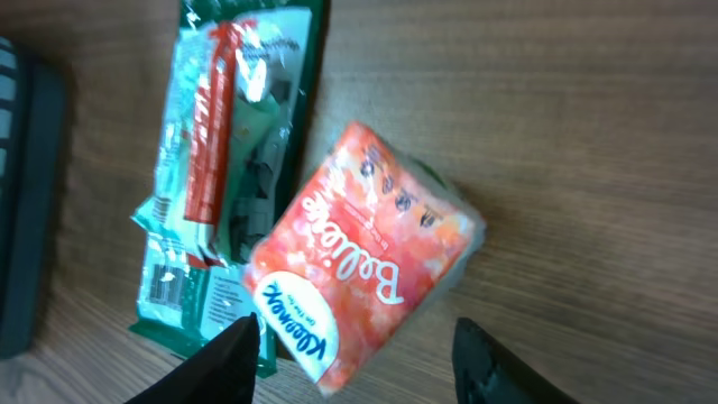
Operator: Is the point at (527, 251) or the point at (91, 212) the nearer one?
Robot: The point at (527, 251).
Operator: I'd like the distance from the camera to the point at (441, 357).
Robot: About 208 mm.
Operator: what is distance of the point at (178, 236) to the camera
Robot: About 246 mm.
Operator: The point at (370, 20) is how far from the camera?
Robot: About 238 mm.
